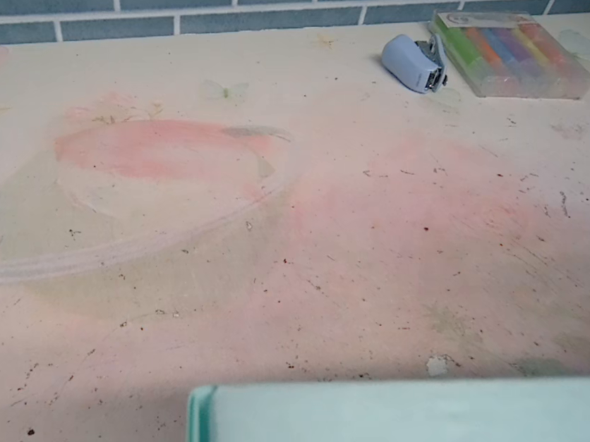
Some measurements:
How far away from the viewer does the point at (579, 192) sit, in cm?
~40.6 cm
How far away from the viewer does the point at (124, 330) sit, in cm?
~23.9 cm
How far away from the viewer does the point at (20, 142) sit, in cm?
~34.9 cm
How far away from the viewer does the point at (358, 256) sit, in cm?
~31.4 cm
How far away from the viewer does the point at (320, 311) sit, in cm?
~27.4 cm
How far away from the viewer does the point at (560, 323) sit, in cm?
~30.0 cm
